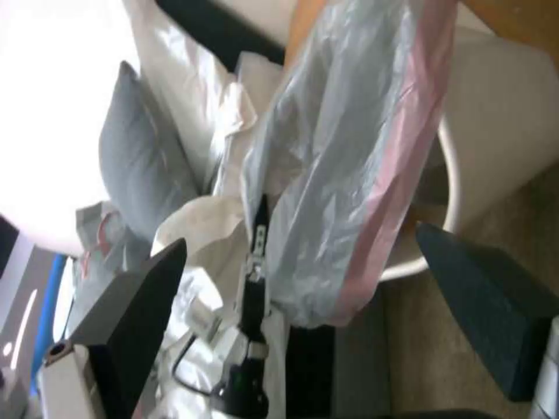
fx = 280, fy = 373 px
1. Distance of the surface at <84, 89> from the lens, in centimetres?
108.2 centimetres.
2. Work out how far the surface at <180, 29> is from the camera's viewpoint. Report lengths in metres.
0.701 metres.
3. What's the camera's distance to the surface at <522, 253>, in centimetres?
53.5 centimetres.
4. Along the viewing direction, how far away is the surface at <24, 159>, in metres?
1.650 metres.
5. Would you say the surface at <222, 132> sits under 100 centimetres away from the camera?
Yep.
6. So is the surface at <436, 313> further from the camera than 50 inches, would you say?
Nope.
